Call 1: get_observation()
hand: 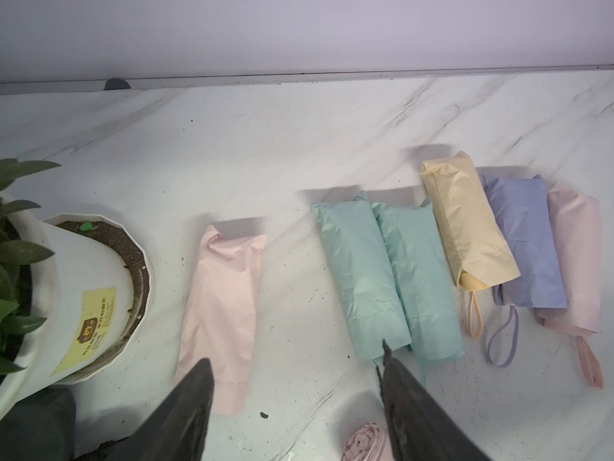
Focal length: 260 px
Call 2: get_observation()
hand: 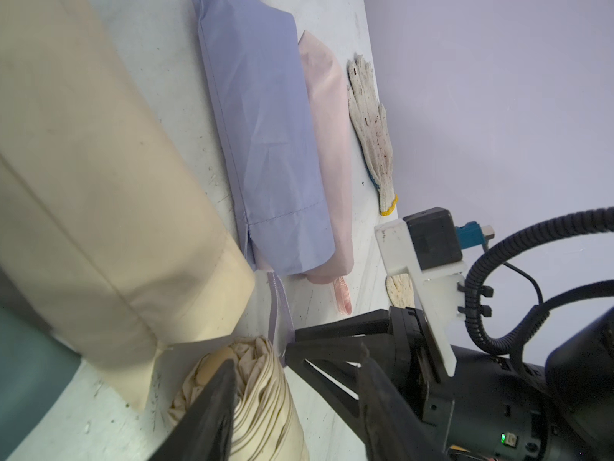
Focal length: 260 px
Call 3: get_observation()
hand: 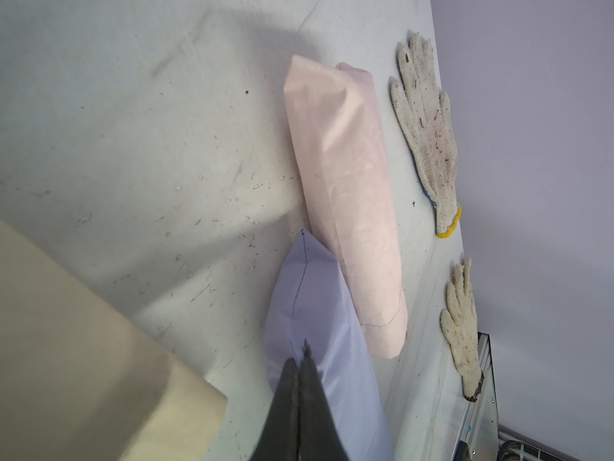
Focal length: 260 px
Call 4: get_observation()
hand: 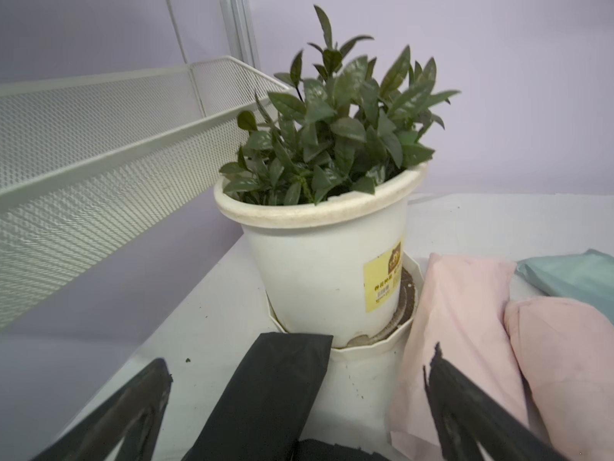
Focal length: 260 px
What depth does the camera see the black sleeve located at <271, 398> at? 172 millimetres
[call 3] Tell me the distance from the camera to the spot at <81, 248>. 92 millimetres
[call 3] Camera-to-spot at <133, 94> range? 102 millimetres
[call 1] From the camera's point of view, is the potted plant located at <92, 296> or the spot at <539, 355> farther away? the spot at <539, 355>
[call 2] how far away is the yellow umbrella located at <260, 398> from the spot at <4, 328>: 107 millimetres
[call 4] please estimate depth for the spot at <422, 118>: 158 millimetres
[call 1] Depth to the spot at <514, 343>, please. 338 millimetres
